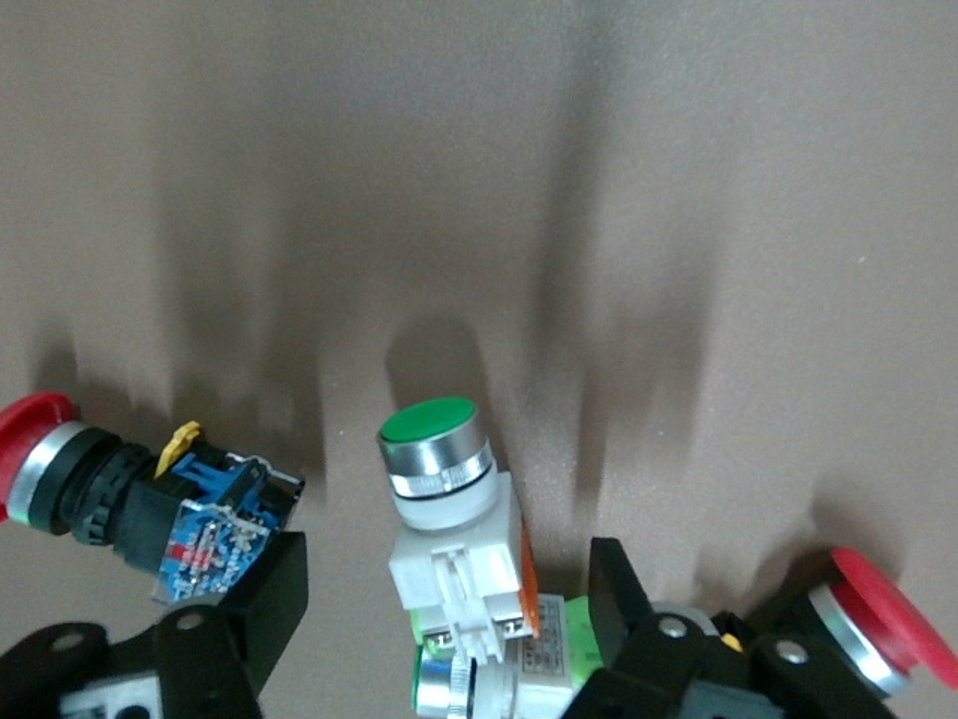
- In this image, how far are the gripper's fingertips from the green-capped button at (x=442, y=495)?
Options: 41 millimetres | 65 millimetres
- 41 millimetres
